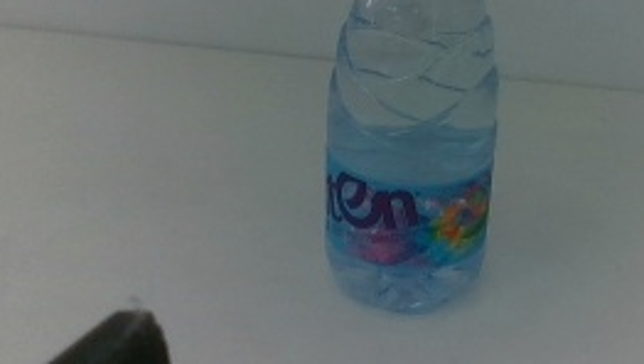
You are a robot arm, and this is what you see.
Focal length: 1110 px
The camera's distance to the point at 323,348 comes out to 17in.
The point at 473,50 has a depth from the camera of 16in.
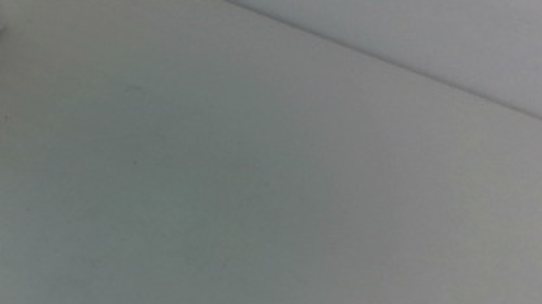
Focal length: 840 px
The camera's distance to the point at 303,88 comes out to 26in.
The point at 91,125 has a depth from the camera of 24in.
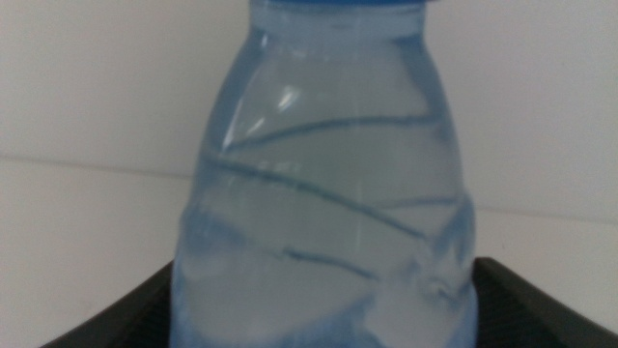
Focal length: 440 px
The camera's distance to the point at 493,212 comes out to 13in.
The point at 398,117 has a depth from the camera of 12in.
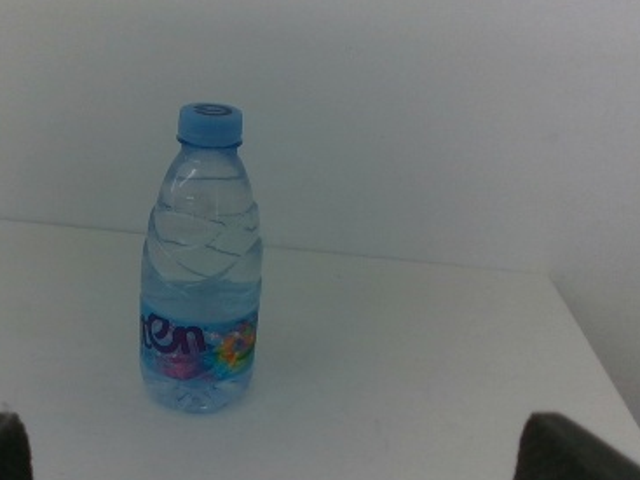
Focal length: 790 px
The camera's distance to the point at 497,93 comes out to 25in.
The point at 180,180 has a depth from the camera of 15in.
